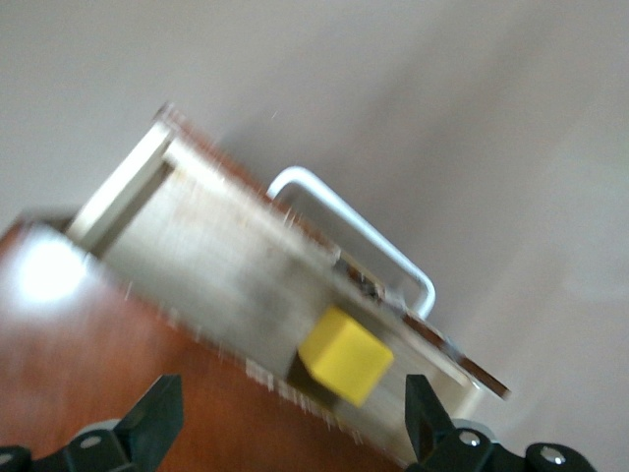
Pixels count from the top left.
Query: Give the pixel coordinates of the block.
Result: column 344, row 353
